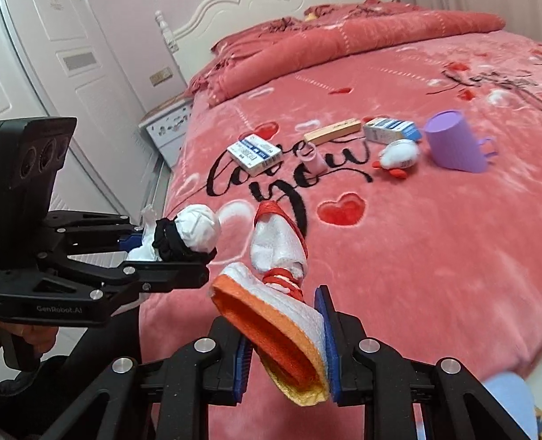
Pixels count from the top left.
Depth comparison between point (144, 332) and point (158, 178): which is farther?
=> point (158, 178)
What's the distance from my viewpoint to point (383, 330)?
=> 7.3 in
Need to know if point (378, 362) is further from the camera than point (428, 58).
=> nope
